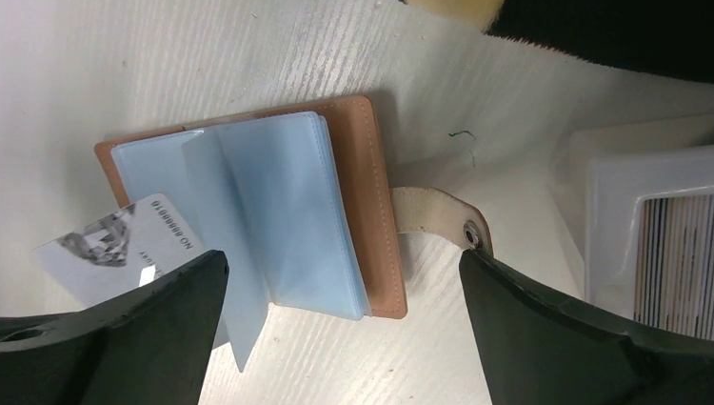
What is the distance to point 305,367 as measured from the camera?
24.4 centimetres

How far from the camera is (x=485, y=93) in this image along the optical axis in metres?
0.17

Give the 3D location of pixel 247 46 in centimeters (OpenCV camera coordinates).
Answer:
(-4.9, -7.0, 18.3)

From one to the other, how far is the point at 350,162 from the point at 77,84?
0.16 metres

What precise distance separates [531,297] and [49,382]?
0.314 ft

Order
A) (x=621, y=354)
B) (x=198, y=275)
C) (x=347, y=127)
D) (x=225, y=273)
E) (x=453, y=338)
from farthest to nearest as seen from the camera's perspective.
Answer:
(x=453, y=338), (x=347, y=127), (x=225, y=273), (x=198, y=275), (x=621, y=354)

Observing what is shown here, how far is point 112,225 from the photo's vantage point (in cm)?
14.8

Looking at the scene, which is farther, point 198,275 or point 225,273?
point 225,273

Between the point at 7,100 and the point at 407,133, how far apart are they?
23.0 centimetres

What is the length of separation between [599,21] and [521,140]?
0.160ft

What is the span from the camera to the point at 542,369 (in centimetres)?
8.9

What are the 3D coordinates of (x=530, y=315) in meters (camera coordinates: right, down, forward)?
(0.040, 0.026, 0.094)

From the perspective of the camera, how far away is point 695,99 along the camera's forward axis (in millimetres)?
148

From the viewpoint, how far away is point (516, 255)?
0.609 feet

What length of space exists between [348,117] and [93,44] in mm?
140

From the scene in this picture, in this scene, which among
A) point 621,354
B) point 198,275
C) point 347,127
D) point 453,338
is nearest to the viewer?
point 621,354

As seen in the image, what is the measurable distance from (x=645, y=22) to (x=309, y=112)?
0.373 feet

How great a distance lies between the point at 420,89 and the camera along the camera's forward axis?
0.17 m

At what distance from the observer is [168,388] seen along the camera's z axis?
0.326 feet

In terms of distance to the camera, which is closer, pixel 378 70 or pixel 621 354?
pixel 621 354

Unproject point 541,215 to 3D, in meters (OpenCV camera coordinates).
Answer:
(0.078, 0.006, 0.177)

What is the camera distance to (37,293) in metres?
0.29
